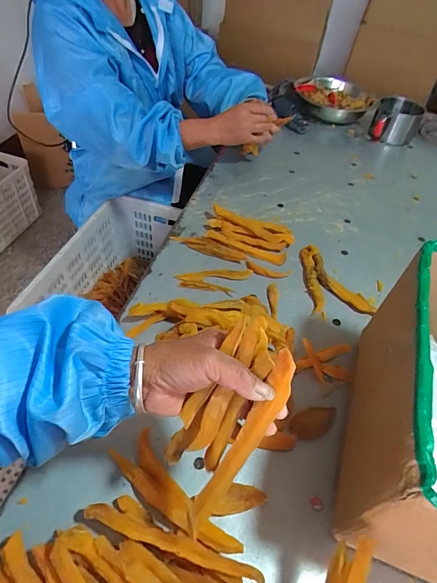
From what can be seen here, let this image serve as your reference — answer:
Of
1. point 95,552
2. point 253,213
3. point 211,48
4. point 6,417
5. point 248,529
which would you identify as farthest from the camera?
point 211,48

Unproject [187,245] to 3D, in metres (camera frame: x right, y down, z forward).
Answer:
(-0.061, -0.090, 0.735)

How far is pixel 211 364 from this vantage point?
1.024 feet

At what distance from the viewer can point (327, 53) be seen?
6.229ft

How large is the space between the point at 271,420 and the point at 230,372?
0.206 ft

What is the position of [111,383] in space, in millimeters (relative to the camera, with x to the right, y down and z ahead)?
(-89, 77, 310)

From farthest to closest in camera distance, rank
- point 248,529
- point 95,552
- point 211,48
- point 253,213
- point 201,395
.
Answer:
1. point 211,48
2. point 253,213
3. point 248,529
4. point 95,552
5. point 201,395

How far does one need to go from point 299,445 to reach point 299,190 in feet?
1.94

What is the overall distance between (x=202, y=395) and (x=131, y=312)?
292 millimetres

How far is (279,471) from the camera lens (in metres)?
0.48

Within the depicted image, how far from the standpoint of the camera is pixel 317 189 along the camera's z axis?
0.89m

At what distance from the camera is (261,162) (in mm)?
948

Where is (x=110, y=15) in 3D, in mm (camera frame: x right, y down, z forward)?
(-249, -635, 858)

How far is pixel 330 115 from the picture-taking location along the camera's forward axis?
1116mm

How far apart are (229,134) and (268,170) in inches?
5.36

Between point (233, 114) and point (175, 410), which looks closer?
point (175, 410)

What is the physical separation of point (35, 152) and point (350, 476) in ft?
6.62

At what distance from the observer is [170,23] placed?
95.1cm

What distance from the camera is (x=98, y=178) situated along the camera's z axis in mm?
1114

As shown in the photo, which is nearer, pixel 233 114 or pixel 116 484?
pixel 116 484

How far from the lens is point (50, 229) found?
5.753 feet

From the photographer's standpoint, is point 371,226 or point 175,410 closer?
point 175,410

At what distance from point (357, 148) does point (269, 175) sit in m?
0.34
